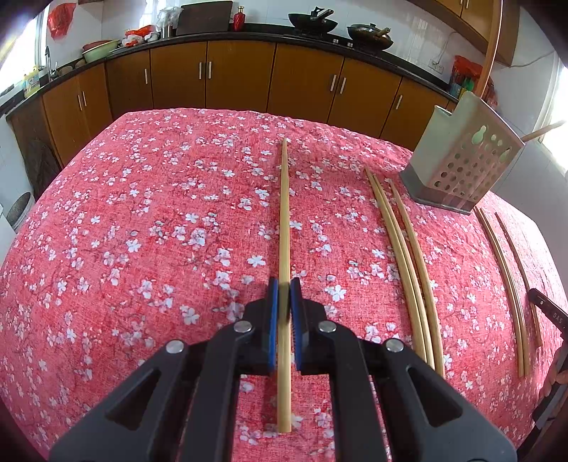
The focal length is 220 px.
Compute the depth difference, pixel 346,306 minus pixel 378,358. [inches] 2.5 in.
Does the camera see pixel 415,310 from a shorter distance than pixel 113,342? No.
Give the range difference of pixel 376,127 relative to pixel 438,185. [inches] 39.9 in.
Give me the depth of pixel 127,151. [inches] 7.7 in.
Distance of pixel 113,342 relative to pixel 378,358 in inches? 5.4 in.
